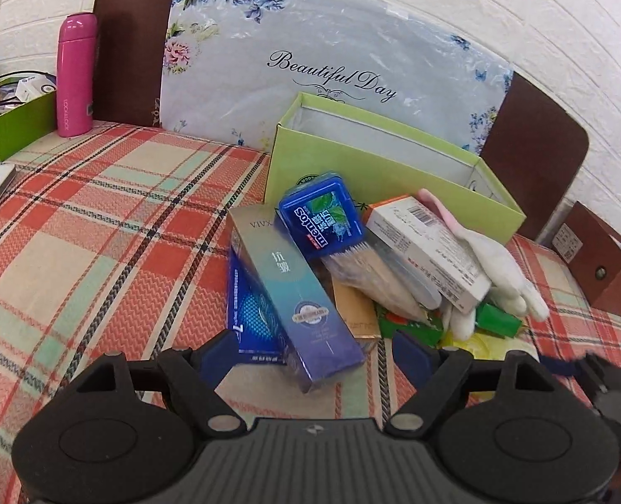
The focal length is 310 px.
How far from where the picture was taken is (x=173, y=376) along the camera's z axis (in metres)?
0.077

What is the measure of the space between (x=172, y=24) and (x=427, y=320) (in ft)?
1.526

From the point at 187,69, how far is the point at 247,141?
0.142 m

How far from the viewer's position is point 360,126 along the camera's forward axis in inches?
15.31

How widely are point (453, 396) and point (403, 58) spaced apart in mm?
396

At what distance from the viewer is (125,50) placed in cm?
33.0

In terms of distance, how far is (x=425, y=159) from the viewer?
0.405 metres

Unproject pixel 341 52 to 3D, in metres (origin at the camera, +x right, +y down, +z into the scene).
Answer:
(0.038, -0.254, 0.333)

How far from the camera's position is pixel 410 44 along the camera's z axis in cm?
31.5

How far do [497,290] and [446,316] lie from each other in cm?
4.7

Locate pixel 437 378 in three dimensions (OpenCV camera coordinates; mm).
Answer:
(36, 36, 77)

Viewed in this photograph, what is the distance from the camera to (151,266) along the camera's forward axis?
0.720 feet

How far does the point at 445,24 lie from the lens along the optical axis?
0.305 metres

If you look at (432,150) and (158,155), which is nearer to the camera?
(158,155)

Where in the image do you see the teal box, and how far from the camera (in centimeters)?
[295, 304], 18.4 centimeters

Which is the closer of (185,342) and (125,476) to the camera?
(125,476)

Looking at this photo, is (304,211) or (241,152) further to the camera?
(241,152)

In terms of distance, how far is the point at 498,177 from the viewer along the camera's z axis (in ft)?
1.362
